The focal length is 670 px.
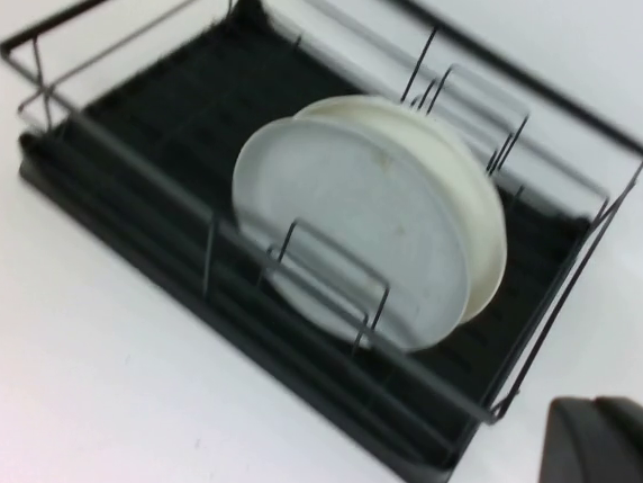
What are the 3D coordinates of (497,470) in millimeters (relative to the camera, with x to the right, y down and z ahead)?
(132, 171, 507)

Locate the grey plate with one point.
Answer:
(351, 244)

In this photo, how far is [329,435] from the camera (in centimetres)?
48.1

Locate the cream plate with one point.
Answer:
(483,233)

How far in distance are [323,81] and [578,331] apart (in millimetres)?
315

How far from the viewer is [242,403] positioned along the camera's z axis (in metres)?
0.479

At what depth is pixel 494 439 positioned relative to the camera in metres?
0.519

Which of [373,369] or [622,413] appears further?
[373,369]

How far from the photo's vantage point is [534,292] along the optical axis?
0.555 m

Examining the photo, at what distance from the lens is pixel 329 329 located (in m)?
0.483

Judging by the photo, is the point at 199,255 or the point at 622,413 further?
the point at 199,255

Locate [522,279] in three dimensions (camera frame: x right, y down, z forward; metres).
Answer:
(0.165, 0.032, 0.559)

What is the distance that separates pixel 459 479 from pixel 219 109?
1.155 feet

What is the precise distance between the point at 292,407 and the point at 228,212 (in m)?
0.158

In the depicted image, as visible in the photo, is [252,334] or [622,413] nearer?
[622,413]

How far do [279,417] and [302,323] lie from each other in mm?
69

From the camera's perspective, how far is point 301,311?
1.601 feet

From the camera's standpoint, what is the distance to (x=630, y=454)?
0.092 meters

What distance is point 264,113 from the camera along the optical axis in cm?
58.7
